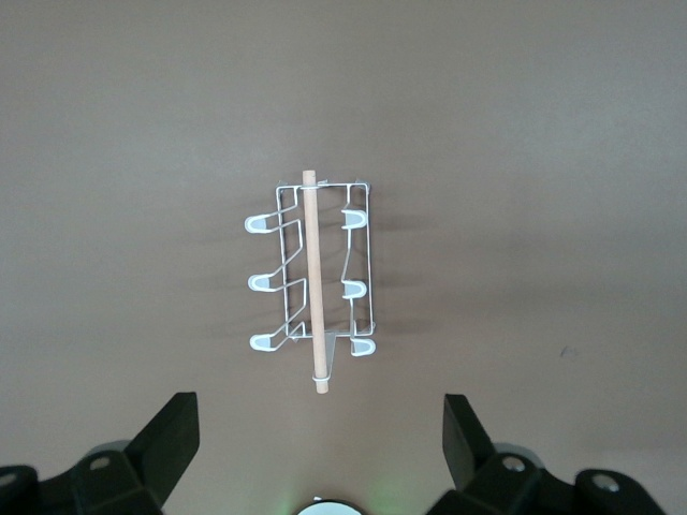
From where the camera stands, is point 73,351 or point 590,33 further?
point 73,351

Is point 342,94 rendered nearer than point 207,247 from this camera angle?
Yes

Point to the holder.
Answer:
(329, 347)

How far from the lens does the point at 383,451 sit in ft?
2.230

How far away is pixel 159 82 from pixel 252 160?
0.171 meters

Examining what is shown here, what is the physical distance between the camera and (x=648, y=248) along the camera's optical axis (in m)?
0.609

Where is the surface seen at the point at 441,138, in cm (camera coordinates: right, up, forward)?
(13.5, 17.5, 59.1)

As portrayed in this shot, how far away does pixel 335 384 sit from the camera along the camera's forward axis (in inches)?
26.06

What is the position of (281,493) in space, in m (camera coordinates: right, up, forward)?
(-0.110, -0.391, 0.699)

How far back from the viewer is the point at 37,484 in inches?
3.97

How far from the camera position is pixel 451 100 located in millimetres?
581

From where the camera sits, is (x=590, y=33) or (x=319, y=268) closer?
(x=319, y=268)

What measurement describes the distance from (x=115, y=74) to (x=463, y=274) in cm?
58.2

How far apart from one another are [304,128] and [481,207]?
0.281m

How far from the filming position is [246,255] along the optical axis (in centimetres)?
63.0

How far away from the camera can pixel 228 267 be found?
0.634 meters

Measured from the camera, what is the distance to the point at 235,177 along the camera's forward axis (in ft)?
2.000

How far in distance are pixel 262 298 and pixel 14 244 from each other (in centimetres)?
39.2
